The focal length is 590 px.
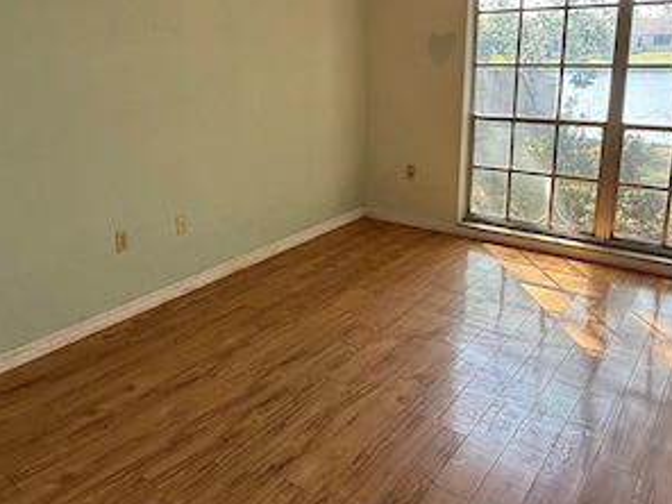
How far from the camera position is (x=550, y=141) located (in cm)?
418

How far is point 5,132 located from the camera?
2275mm

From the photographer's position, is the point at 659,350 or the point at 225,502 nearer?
the point at 225,502

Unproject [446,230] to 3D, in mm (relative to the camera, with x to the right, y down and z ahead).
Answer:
(792, -202, 4658)

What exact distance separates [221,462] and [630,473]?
1357 mm

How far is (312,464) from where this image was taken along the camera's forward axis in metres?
2.15

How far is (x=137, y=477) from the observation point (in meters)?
2.02

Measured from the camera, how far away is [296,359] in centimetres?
278

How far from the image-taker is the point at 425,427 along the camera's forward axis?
2.38 meters

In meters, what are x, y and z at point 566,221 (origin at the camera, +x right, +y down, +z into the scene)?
(1.52, -0.25, 4.29)

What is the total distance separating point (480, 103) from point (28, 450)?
361 cm

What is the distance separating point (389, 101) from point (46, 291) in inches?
118

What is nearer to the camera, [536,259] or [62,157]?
[62,157]

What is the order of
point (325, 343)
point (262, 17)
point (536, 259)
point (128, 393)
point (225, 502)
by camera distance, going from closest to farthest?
point (225, 502) → point (128, 393) → point (325, 343) → point (262, 17) → point (536, 259)

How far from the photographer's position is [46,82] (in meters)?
2.37

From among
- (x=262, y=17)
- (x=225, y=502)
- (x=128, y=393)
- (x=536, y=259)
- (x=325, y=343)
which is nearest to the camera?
(x=225, y=502)

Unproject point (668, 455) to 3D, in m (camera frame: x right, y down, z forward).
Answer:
(1.11, 0.66, 2.34)

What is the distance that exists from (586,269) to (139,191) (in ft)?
9.23

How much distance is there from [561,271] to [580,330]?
843 mm

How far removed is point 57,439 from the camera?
2.16m

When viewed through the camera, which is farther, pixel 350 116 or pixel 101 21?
pixel 350 116

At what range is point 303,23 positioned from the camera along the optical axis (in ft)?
12.6

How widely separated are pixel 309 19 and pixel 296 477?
2.96 metres
